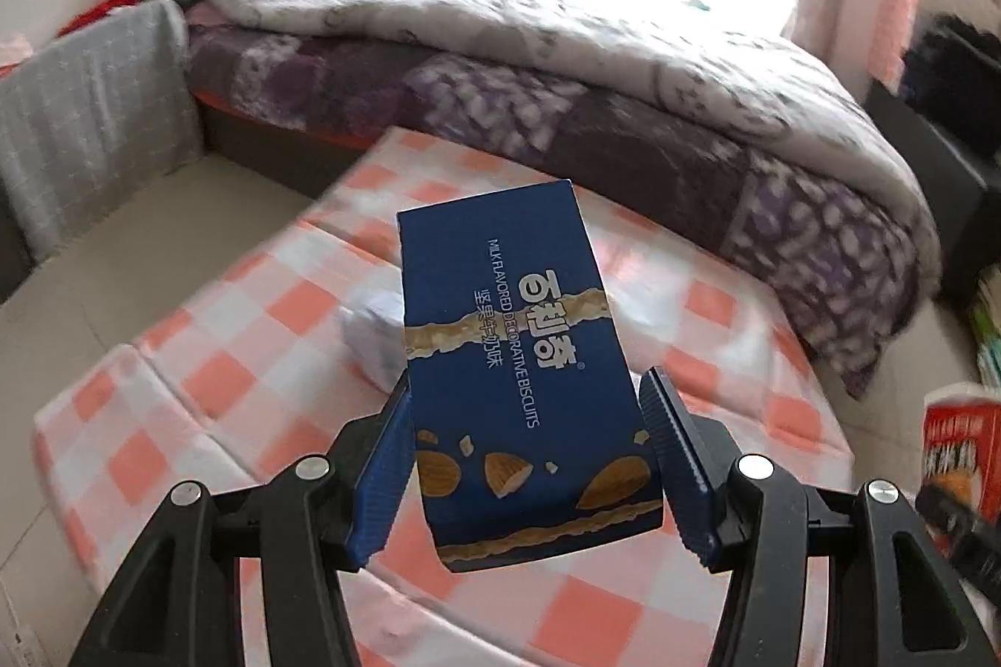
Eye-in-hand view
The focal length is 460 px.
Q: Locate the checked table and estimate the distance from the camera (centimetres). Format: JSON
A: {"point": [247, 369], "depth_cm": 32.3}
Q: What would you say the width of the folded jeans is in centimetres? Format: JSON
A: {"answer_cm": null}
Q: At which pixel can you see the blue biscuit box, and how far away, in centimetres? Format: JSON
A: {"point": [515, 362], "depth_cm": 10.4}
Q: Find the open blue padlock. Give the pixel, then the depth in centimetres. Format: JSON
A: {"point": null, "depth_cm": null}
